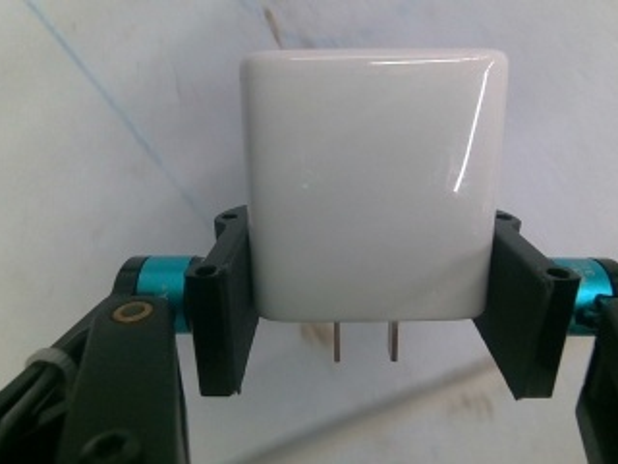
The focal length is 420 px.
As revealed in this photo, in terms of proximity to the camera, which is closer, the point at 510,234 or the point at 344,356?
the point at 510,234

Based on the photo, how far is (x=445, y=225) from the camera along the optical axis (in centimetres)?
8.6

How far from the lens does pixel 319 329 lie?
0.529 feet

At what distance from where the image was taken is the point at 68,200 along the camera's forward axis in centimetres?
15.3

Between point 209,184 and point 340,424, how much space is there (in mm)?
110

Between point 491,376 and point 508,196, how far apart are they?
0.235 ft

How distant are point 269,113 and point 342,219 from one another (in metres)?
0.026

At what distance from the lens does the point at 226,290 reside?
0.255 ft

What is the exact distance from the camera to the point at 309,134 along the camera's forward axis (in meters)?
0.083

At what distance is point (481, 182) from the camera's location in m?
0.083

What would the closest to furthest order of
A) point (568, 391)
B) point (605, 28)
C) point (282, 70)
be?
1. point (282, 70)
2. point (605, 28)
3. point (568, 391)

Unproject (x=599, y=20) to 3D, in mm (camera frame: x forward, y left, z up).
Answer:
(127, -91, 66)

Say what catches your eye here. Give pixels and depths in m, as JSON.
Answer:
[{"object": "white plug adapter", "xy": [373, 182], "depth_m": 0.084}]

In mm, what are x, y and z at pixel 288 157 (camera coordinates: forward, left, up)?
(84, 4, 15)

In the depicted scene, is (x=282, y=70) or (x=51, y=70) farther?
(x=51, y=70)

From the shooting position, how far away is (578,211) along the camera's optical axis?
143mm

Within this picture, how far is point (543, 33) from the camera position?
129 mm

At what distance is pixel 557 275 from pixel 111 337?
0.077 metres
